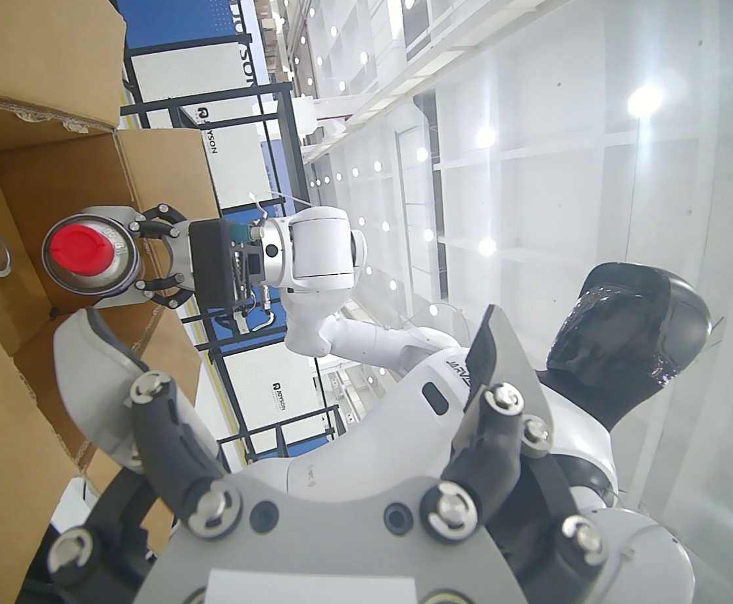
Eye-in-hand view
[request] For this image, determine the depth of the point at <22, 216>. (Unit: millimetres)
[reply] about 328 mm
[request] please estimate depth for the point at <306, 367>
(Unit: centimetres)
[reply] about 365.3 cm
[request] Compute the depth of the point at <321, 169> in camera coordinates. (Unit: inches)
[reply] about 276.5 in
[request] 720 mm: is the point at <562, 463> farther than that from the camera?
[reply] nope
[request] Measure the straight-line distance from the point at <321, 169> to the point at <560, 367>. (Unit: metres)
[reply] about 7.323 m
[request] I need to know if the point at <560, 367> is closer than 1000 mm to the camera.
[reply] yep
